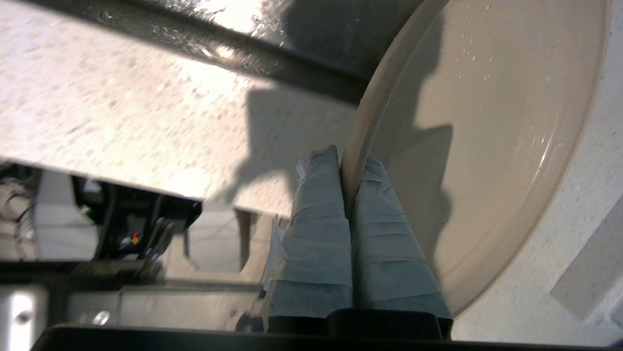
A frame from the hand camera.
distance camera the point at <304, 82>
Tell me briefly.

The camera is 0.215 m from the point at <304, 82>.

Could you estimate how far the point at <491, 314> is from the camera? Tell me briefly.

Looks like 0.335 m.

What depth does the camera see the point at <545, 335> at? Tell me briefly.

It's 0.351 m away.

